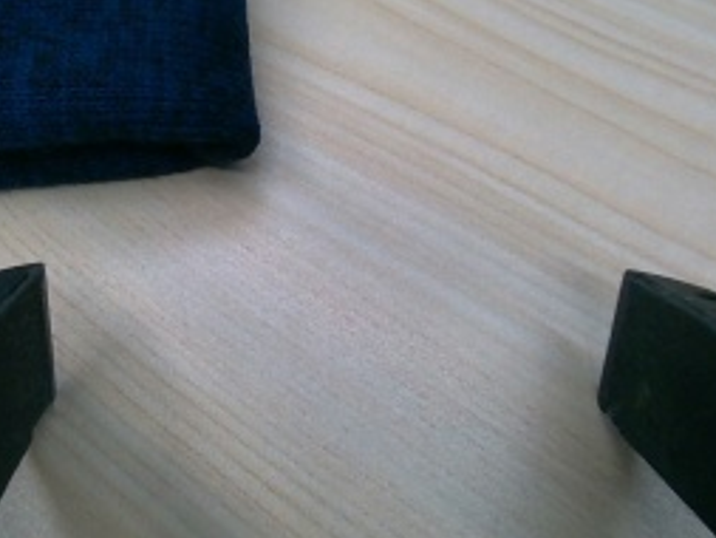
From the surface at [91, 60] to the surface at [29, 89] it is 1 centimeter.
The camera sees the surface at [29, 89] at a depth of 10 centimeters.
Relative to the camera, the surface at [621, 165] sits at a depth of 13 centimeters.
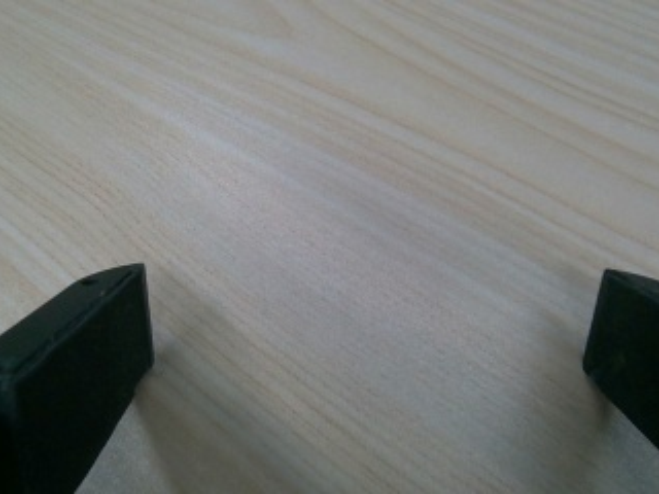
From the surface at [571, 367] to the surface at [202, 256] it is 9 centimeters.
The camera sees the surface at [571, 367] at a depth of 10 centimeters.
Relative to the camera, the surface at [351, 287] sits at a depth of 11 centimeters.
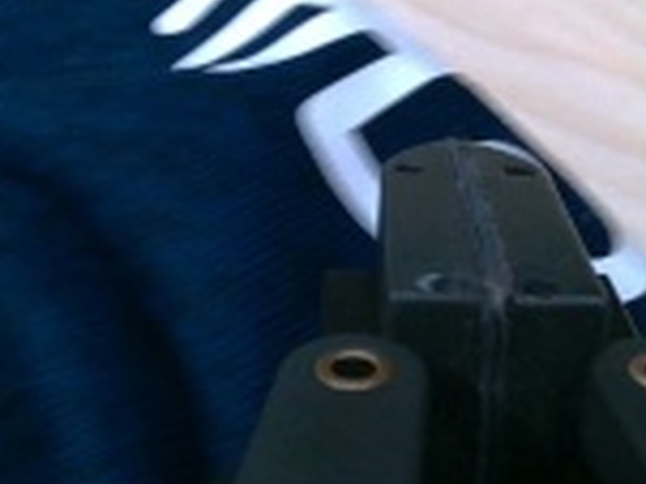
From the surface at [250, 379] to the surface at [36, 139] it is 7 centimeters.
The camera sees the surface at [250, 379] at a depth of 17 centimeters.
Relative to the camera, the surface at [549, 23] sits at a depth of 25 centimeters.
